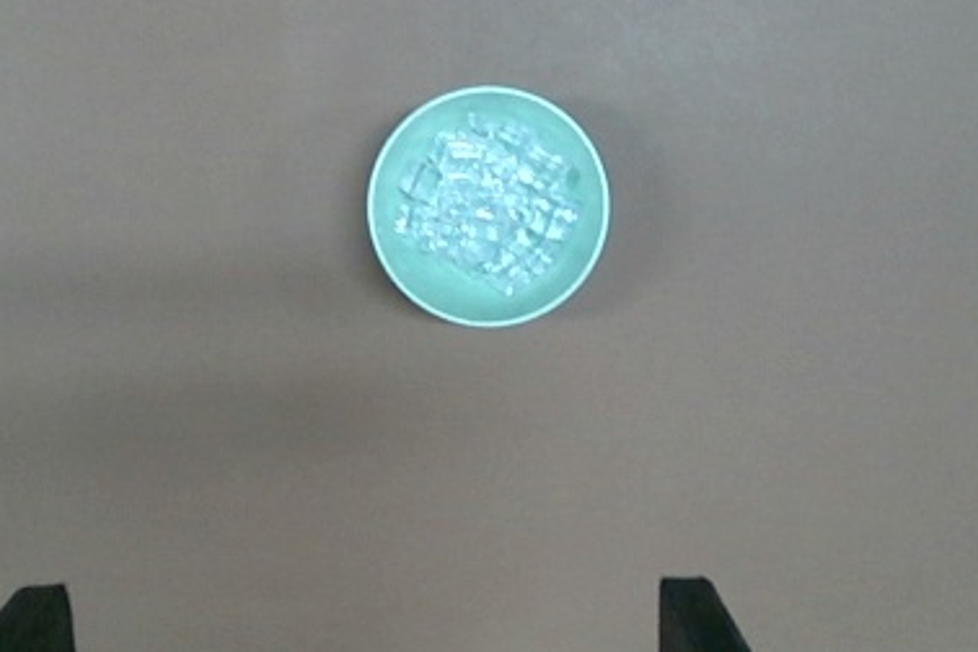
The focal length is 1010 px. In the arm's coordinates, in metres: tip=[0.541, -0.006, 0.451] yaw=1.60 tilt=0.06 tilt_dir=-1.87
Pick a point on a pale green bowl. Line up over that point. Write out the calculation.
Pale green bowl: pixel (459, 296)
Where the gripper would land: (447, 263)
Offset right in the image ≈ 0.006 m
Offset up in the image ≈ -0.019 m
Image right, in the arm's axes = (cos(yaw), sin(yaw)) = (cos(1.60), sin(1.60)) = (-0.029, 1.000)
Image up, in the arm's axes = (-sin(yaw), cos(yaw)) = (-1.000, -0.029)
Move = offset right × image right + offset up × image up = 0.006 × (-0.029, 1.000) + (-0.019) × (-1.000, -0.029) = (0.019, 0.007) m
New position = tip + move = (0.541, -0.006) + (0.019, 0.007) = (0.560, 0.001) m
Length of the move = √(0.019² + 0.007²) = 0.02025 m
Lined up to begin with (within 0.02 m)? 0.02025 ≥ 0.02, so no
